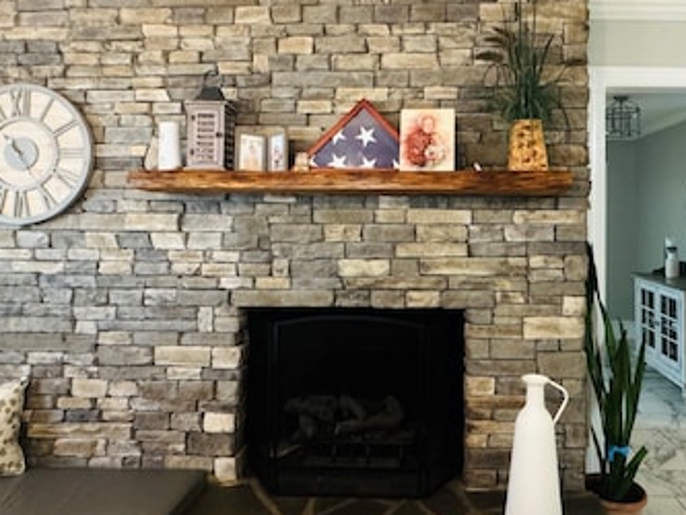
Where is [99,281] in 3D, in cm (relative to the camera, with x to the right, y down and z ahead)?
(-96, 8, 240)

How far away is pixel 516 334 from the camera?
213cm

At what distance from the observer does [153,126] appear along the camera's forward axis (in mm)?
2316

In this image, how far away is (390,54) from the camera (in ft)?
6.98

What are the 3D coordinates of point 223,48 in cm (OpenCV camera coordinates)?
(-46, -85, 224)

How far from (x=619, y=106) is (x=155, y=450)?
4015 millimetres

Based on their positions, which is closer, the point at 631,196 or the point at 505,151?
the point at 505,151

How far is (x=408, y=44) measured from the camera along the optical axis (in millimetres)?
2111

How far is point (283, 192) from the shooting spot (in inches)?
86.7

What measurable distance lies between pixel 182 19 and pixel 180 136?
489 millimetres

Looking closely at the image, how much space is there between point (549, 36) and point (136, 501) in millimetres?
2285

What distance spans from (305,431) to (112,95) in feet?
5.18

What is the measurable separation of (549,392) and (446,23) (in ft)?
4.99

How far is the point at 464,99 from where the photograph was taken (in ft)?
6.89

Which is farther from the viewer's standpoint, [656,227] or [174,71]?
[656,227]

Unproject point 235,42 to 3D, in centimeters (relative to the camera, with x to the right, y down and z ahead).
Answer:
(-41, -88, 223)

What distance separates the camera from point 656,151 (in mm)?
5196

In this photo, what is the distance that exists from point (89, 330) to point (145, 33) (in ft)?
4.01

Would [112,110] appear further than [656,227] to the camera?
No

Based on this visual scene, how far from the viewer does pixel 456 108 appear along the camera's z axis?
2.11 metres

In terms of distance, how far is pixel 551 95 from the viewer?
6.58 feet
